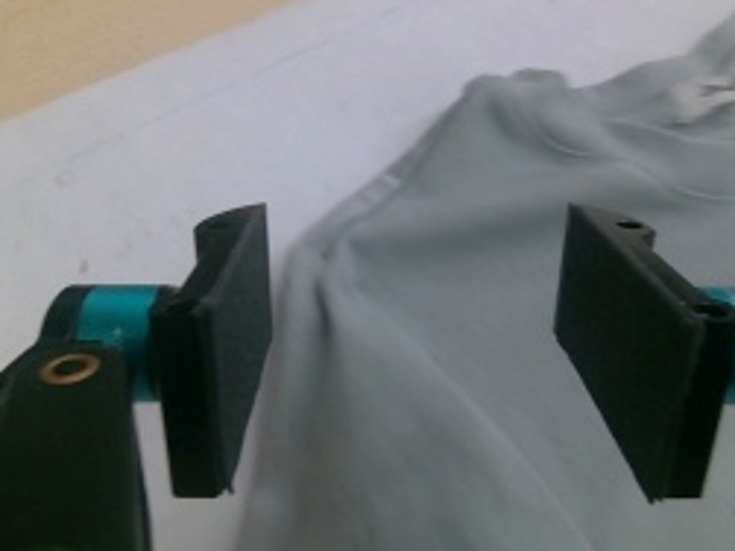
camera depth of the spot at (98,449) ... 6.1 cm.
the spot at (121,77) depth (from camera) ... 21.8 cm.
camera-nearest of the spot at (311,183) and the spot at (387,27) ... The spot at (311,183).
the spot at (428,86) distance from viewpoint ... 22.4 cm.
